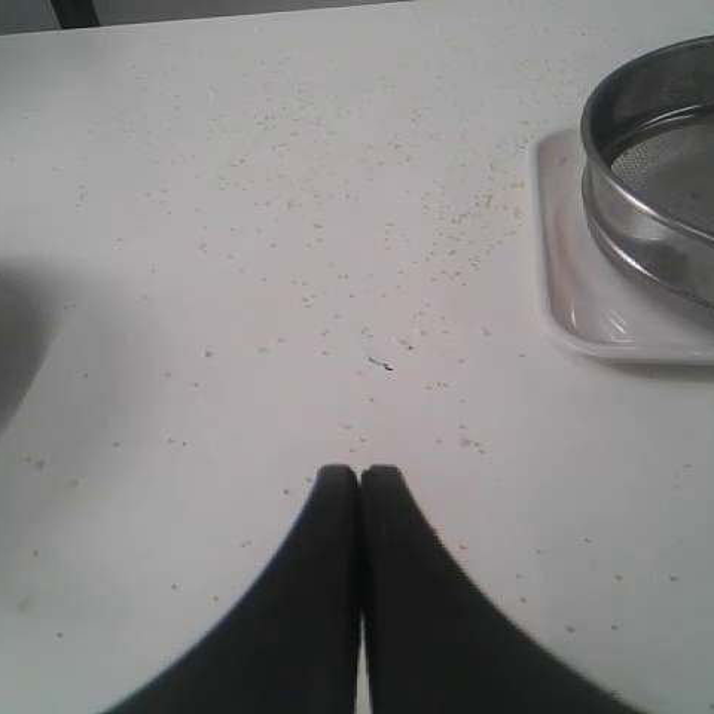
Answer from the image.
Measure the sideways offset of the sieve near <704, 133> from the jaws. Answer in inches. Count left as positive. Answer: -7.7
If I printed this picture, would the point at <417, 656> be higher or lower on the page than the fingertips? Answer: lower
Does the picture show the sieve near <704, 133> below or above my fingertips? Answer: above
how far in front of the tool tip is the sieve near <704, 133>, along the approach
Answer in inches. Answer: 12.6
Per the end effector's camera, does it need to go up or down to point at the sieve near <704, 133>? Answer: up
